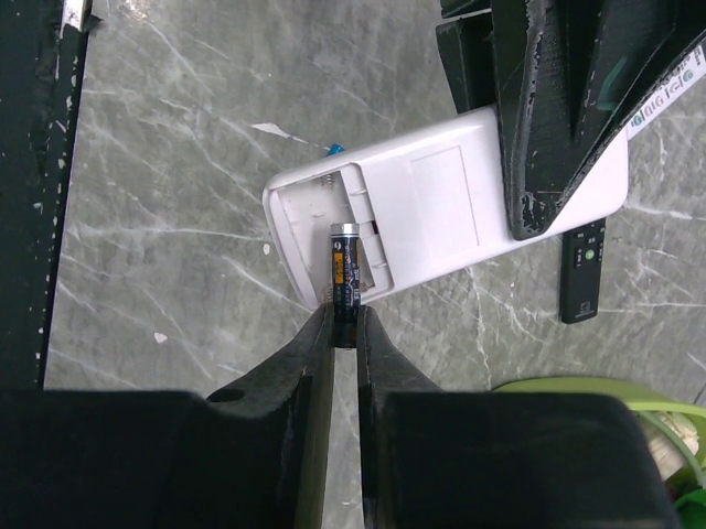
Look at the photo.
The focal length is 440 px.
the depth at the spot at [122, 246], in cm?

About 30.0 cm

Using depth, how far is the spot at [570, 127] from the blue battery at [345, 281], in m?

About 0.090 m

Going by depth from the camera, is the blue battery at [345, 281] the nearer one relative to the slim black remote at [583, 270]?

Yes

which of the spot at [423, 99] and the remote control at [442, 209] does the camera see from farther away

The spot at [423, 99]

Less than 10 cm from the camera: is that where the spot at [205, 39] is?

No

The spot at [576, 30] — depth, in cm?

About 12.7 cm

